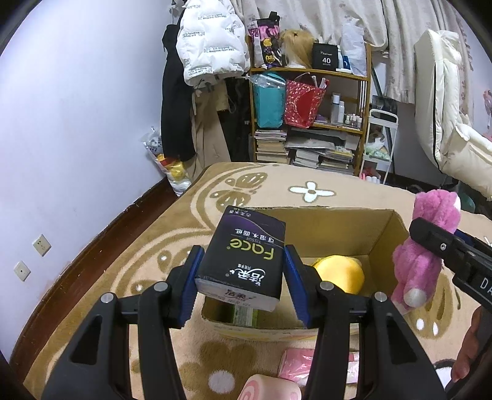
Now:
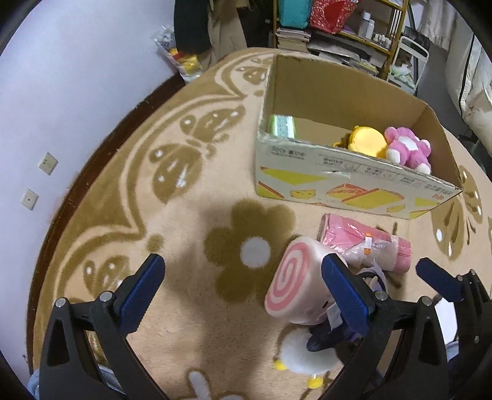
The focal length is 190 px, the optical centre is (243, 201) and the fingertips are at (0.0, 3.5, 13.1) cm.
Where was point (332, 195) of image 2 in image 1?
[285, 339]
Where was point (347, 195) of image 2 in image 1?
[299, 338]
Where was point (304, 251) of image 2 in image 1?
[255, 388]
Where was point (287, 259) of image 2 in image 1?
[245, 391]
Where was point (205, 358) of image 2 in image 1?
out of view
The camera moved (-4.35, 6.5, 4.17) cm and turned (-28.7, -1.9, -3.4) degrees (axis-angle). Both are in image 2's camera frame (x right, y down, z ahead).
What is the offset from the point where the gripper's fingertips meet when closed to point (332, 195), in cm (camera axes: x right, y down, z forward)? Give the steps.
Match in image 1: (285, 339)
Lens distortion: large, but it mostly cancels out here
Without the rotation = (285, 339) rotated by (28.7, 1.9, 3.4) degrees = (279, 228)
Disparity in x = 279 − 332 = -53 px
Pixels from centre = 279 − 243 = 36 px
Depth = (focal length × move right − pixels from centre × move ahead) ÷ disparity = (190 × (-4.35) − 36 × 4.17) ÷ (-53) = (-826.5 − 150.12) ÷ (-53) = -976.62 ÷ (-53) = 18.4 cm
Right of the camera ≈ 9.3 cm
Down from the camera ≈ -0.6 cm
From the fingertips = (right, down, depth) − fingertips = (9.3, -0.6, 18.4) − (0.0, 3.5, 13.1) = (9.3, -4.1, 5.3) cm
Between the fingers? no
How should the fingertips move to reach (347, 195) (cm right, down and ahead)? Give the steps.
Match in image 1: (299, 338)
Lens distortion: large, but it mostly cancels out here
Without the rotation = (299, 338) rotated by (28.7, 1.9, 3.4) degrees = (291, 228)
Disparity in x = 291 − 347 = -56 px
Pixels from centre = 291 − 243 = 48 px
Depth = (focal length × move right − pixels from centre × move ahead) ÷ disparity = (190 × (-4.35) − 48 × 4.17) ÷ (-56) = (-826.5 − 200.16) ÷ (-56) = -1026.66 ÷ (-56) = 18.3 cm
Right of the camera ≈ 11.2 cm
Down from the camera ≈ -0.6 cm
From the fingertips = (right, down, depth) − fingertips = (11.2, -0.6, 18.3) − (0.0, 3.5, 13.1) = (11.2, -4.1, 5.2) cm
Between the fingers? no
